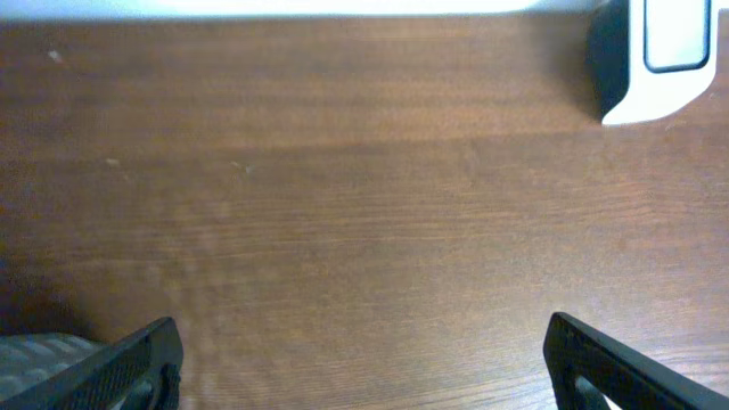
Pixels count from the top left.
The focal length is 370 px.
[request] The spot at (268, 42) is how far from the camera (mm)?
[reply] 390 millimetres
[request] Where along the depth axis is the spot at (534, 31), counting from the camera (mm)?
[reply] 422 millimetres
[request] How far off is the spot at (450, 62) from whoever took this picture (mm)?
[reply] 405 millimetres
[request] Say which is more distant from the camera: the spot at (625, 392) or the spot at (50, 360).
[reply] The spot at (50, 360)
